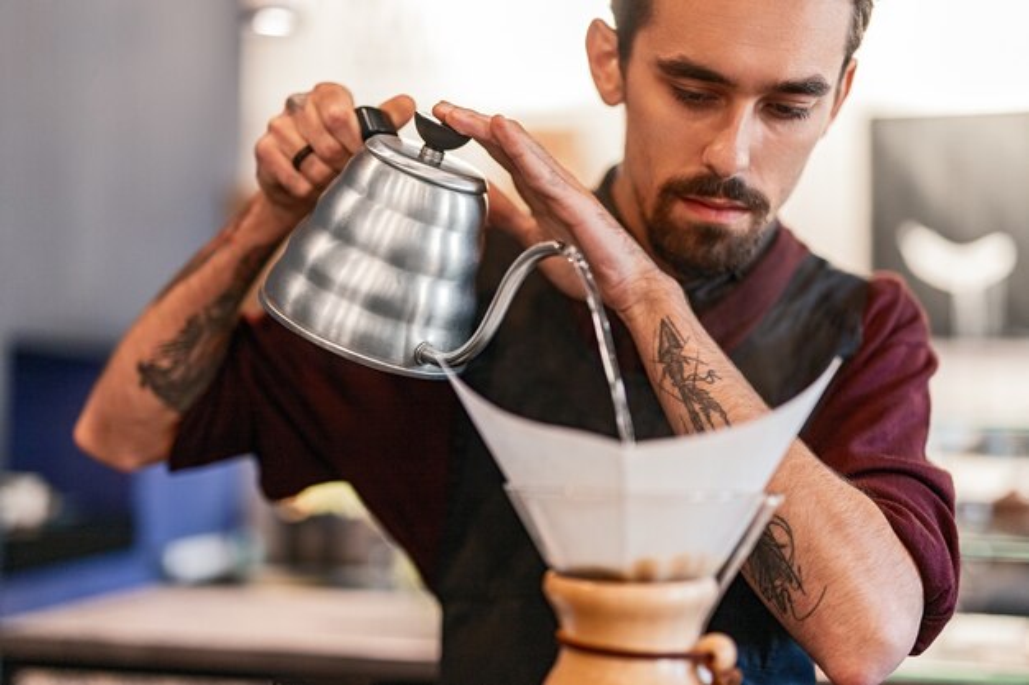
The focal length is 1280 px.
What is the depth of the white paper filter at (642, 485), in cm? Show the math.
Opposite edges: (445, 372), (839, 360)
True size: about 24.8 cm
Size in the image = sqrt((839 - 445)^2 + (372 - 360)^2) = 394 px
Depth = focal length * true size / size in the image = 1280 * 24.8 / 394 = 80.6 cm
